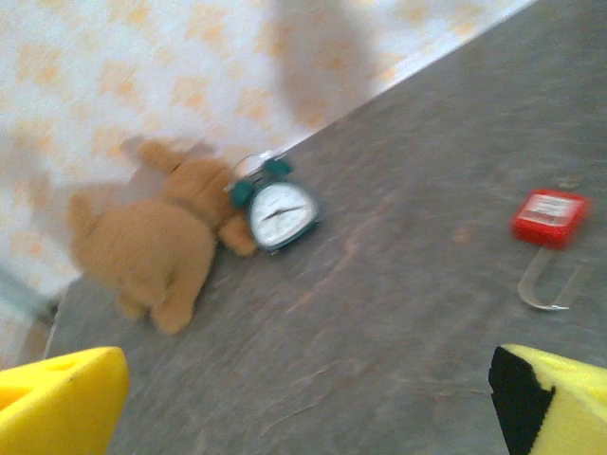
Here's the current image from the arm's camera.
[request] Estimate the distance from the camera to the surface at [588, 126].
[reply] 37.4 cm
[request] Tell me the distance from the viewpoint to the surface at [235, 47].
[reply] 52.8 cm
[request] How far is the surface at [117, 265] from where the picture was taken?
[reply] 38.0 cm
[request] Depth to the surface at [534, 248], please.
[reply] 31.0 cm
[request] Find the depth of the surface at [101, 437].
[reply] 8.7 cm
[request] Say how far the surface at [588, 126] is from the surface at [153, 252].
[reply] 46.8 cm
